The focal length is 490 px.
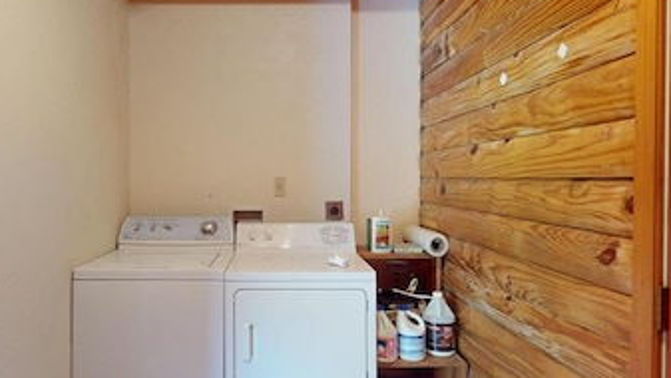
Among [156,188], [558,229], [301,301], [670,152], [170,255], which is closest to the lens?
[670,152]

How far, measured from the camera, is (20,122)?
157cm

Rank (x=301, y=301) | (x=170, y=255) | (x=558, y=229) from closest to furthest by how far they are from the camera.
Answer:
(x=558, y=229) < (x=301, y=301) < (x=170, y=255)

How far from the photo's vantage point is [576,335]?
57.1 inches

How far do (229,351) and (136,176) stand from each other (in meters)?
1.35

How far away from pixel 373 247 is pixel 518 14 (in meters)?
1.29

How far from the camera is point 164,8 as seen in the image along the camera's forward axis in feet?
9.47

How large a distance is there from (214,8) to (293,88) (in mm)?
651

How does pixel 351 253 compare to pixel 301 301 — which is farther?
pixel 351 253

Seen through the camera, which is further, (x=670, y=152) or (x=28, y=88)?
(x=28, y=88)

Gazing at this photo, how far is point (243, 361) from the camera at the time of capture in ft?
6.43

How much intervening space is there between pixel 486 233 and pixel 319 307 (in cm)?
74

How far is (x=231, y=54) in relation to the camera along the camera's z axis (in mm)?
2916

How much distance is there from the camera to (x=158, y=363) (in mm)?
1924

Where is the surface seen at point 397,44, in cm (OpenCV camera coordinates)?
(33, -83, 309)

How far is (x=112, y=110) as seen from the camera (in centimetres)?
250

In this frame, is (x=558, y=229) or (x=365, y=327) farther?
(x=365, y=327)

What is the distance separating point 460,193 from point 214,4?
1.78 m

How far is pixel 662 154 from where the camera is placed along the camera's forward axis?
4.00 ft

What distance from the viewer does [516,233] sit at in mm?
1811

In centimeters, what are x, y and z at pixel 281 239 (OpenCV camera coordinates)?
(-31, 29, 266)

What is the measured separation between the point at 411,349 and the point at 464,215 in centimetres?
66

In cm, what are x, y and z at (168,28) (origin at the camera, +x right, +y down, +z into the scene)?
(-99, -92, 288)
